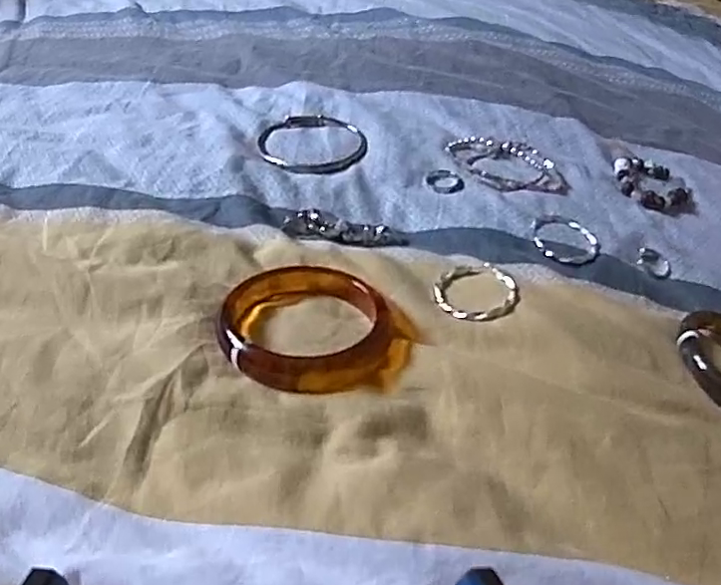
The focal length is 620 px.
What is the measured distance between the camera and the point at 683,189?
410 mm

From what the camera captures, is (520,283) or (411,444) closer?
(411,444)

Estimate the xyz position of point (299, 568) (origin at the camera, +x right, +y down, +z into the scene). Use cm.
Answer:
(-1.8, 8.8, 18.1)

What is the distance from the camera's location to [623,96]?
541 mm

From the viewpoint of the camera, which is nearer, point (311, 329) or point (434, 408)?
point (434, 408)

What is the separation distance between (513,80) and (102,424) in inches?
17.72

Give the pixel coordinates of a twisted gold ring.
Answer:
[476,292]

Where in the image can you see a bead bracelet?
[506,165]

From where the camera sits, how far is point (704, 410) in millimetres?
246

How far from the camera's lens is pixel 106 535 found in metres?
0.185

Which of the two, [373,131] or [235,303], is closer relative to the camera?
[235,303]

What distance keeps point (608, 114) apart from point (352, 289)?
35.0 cm

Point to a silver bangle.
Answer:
(311, 144)

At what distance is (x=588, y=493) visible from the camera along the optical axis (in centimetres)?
21.1

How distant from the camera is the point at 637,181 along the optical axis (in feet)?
1.338

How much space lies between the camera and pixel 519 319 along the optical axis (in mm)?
277

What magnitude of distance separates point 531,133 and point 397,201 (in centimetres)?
15.7

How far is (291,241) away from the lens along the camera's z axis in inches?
12.47

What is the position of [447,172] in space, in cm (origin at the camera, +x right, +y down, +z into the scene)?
(5.5, -7.6, 37.8)

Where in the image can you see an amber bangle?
[306,330]

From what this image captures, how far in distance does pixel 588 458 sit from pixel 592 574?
0.049m
